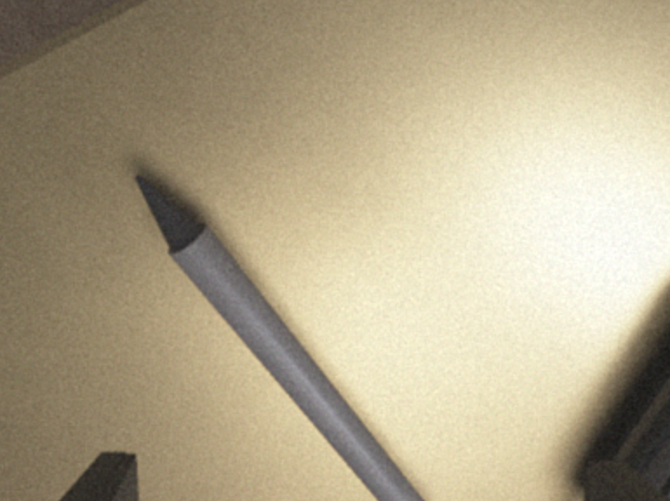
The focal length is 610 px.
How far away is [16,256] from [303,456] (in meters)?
0.089

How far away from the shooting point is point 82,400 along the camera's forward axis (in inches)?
5.67

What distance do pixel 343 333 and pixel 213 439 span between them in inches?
1.78

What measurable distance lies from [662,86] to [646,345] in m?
0.069

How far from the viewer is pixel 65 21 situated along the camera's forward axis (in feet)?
2.831

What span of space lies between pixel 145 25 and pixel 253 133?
0.028m

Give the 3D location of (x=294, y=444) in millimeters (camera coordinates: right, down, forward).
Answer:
(-11, 52, 161)

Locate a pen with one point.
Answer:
(288, 362)

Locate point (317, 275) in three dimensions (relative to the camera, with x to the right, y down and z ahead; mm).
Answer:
(-4, 6, 142)

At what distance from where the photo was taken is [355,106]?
127 mm

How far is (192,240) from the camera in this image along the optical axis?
0.123 m

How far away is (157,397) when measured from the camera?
0.484 ft

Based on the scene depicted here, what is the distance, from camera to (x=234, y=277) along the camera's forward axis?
0.128 m

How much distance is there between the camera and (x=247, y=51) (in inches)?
4.67

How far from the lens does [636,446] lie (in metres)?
0.167
